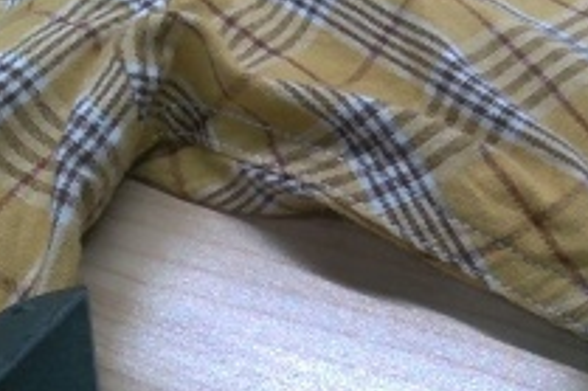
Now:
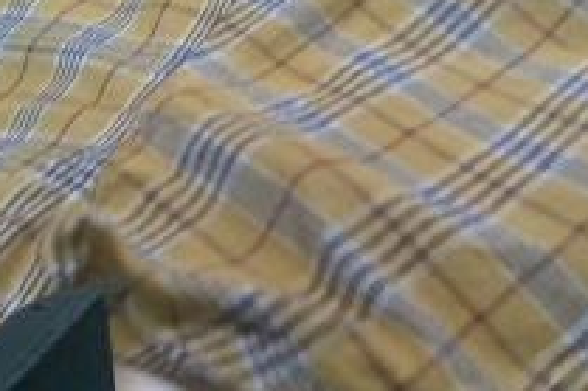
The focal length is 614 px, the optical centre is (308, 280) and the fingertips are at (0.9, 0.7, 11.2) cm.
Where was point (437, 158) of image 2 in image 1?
[551, 4]
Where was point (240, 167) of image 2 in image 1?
out of view
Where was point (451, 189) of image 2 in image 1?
[572, 31]
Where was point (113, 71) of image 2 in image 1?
out of view
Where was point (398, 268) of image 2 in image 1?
[526, 98]
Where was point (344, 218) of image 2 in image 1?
[465, 42]
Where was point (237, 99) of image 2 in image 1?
out of view
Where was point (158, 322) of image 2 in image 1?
[249, 146]
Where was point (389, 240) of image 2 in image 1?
[515, 69]
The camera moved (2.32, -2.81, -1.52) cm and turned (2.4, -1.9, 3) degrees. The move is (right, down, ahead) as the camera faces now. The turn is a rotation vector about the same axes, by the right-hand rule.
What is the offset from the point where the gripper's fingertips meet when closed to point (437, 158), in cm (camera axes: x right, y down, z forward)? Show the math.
Same point in image 1: (551, 4)
Lens distortion: small
Without the rotation = (551, 4) rotated by (-2.4, 1.9, -3) degrees = (556, 18)
Disparity in y = 18 − 158 = -140 px
Pixels from centre = 18 − 280 = -262 px
Depth = (focal length × move down − pixels from centre × move ahead) ÷ disparity = (614 × (-2.81) − (-262) × (-1.52)) ÷ (-140) = (-1725.34 − 398.24) ÷ (-140) = -2123.58 ÷ (-140) = 15.2 cm
Right of the camera = (x − centre x) × depth ÷ focal length = (437 − 308) × 15.2 ÷ 614 = 3.2 cm
Down from the camera = (y − centre y) × depth ÷ focal length = (158 − 280) × 15.2 ÷ 614 = -3.0 cm
From the fingertips = (right, down, depth) − fingertips = (3.2, -3.0, 15.2) − (0.9, 0.7, 11.2) = (2.3, -3.7, 4.0) cm
If I closed now, would that point be between the fingertips? no
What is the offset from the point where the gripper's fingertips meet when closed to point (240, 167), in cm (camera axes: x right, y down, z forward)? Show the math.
Same point in image 1: out of view, so can't triangulate
Depth by eye ≈ 14.2 cm
Right of the camera = (x − centre x) × depth ÷ focal length = (240 − 308) × 14.2 ÷ 614 = -1.6 cm
Down from the camera = (y − centre y) × depth ÷ focal length = (167 − 280) × 14.2 ÷ 614 = -2.6 cm
From the fingertips = (right, down, depth) − fingertips = (-1.6, -2.6, 14.2) − (0.9, 0.7, 11.2) = (-2.5, -3.3, 3.0) cm
If I closed now, would that point be between the fingertips? no
